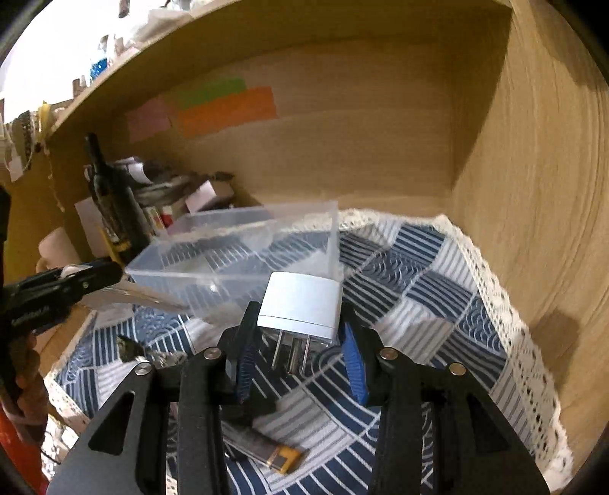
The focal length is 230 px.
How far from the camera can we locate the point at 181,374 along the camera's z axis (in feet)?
0.234

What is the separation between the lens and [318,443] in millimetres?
133

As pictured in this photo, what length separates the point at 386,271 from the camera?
29.0 cm

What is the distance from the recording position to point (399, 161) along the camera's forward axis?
365 millimetres

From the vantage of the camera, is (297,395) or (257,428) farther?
(297,395)

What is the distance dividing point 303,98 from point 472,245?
0.360 m

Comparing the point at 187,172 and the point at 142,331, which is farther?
the point at 187,172

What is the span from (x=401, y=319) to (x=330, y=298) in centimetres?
16.0

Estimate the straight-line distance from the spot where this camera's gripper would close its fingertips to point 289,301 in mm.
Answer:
31

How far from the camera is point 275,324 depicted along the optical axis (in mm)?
98

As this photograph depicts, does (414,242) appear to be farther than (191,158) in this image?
No

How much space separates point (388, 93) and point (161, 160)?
19.53 inches

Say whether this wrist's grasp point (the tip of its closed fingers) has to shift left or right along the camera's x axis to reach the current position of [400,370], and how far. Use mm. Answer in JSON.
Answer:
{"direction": "right", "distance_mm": 34}

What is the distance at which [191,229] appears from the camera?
38.2 centimetres

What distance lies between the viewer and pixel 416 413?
0.049 m

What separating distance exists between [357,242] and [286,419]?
27.1 cm

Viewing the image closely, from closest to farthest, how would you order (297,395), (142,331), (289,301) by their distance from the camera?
1. (289,301)
2. (297,395)
3. (142,331)

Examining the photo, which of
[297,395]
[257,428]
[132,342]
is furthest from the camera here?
[132,342]

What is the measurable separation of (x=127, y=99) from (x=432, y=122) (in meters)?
0.609

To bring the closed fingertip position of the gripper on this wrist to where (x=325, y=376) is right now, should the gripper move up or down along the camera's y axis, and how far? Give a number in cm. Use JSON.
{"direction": "down", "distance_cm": 7.4}

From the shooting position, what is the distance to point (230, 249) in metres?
0.393

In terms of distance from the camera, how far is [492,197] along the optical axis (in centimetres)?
22.0

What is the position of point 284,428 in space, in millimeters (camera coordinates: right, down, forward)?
(-11, 141, 149)

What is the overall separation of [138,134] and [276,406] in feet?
2.006

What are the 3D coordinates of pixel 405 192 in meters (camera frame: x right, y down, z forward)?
(0.196, -0.111, 0.394)

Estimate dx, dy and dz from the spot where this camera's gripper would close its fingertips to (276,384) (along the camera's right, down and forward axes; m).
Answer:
(-0.022, 0.082, 0.058)

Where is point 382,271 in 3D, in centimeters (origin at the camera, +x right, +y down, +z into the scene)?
(10.8, 2.4, 29.1)
